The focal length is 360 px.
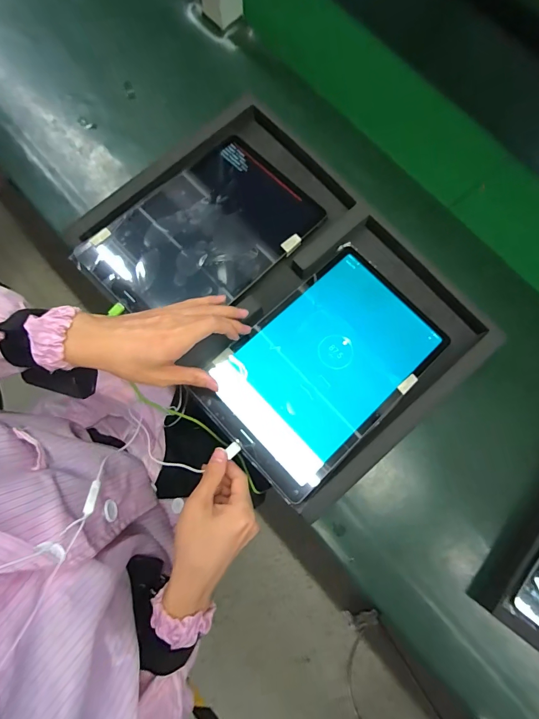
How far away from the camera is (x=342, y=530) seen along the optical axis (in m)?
0.395

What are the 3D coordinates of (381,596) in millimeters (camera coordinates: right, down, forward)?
(119, 251, 386)

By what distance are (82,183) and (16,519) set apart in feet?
1.416

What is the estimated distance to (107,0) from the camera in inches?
20.30

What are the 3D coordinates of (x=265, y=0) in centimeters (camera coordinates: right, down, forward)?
(-0.5, -50.5, 51.2)

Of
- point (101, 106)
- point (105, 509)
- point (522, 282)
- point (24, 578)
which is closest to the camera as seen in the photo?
point (24, 578)

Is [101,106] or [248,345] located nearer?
[248,345]

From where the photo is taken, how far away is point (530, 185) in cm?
47.7

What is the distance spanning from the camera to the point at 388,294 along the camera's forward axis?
42.7 cm

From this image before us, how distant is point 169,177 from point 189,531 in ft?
1.291

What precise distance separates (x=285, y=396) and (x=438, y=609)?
0.900ft

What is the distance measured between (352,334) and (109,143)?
42.0 centimetres

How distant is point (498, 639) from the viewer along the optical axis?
37.7 cm

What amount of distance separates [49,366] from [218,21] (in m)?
0.516

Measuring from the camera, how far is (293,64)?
1.639ft

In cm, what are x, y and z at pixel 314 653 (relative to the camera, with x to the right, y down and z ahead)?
(12.4, 80.8, 100.0)

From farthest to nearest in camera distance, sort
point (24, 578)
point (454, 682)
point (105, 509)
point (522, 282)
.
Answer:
1. point (522, 282)
2. point (454, 682)
3. point (105, 509)
4. point (24, 578)

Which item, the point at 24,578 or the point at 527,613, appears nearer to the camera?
the point at 24,578

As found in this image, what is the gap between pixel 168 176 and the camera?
17.34 inches

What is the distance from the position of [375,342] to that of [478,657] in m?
0.338

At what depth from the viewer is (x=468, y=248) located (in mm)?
459

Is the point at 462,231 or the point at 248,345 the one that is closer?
the point at 248,345

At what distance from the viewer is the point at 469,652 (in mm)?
371
